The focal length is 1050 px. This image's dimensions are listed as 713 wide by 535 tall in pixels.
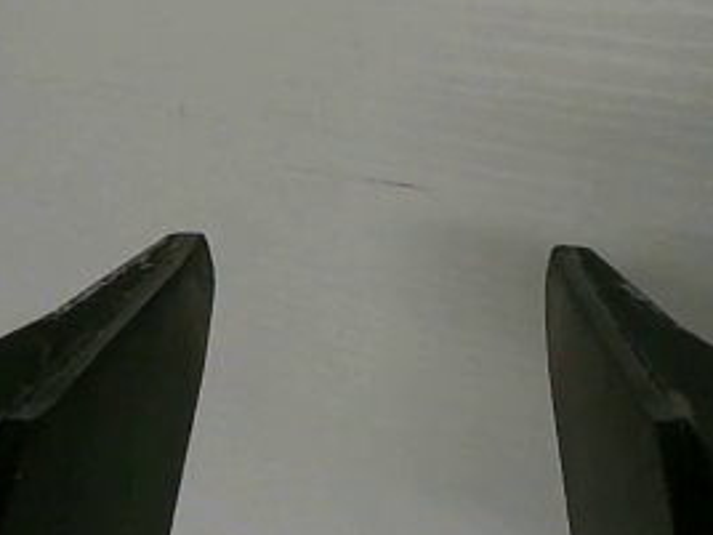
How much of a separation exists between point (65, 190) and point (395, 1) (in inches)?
4.75

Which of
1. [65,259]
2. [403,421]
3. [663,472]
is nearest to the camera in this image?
[663,472]

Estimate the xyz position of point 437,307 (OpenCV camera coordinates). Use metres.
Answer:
(0.020, 0.009, 0.252)

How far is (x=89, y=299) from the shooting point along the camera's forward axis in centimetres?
12.1

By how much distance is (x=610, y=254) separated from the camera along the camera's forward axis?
0.740 ft

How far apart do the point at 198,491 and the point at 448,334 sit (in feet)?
0.343

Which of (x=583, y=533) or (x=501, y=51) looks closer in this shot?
(x=583, y=533)

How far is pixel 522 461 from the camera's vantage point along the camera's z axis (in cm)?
25.7

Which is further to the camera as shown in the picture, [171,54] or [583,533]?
[171,54]

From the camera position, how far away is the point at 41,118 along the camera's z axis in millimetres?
293

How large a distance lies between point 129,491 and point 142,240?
18.0cm

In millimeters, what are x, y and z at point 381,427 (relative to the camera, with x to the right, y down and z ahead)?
(7, 40, 274)

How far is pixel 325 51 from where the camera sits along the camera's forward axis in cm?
24.1

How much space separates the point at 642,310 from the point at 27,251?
0.238 metres

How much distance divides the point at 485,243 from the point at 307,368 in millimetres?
66

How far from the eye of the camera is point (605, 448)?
0.359 ft

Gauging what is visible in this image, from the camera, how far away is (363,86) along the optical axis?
24.0 centimetres

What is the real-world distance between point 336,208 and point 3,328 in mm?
134

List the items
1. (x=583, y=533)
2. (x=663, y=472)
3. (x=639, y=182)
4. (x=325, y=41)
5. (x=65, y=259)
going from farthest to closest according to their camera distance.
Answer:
1. (x=65, y=259)
2. (x=325, y=41)
3. (x=639, y=182)
4. (x=583, y=533)
5. (x=663, y=472)

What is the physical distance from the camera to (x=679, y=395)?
9.1cm

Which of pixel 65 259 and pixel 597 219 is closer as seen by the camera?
pixel 597 219

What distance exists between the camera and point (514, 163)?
0.229 metres

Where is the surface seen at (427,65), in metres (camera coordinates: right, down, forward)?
(0.016, -0.045, 0.230)
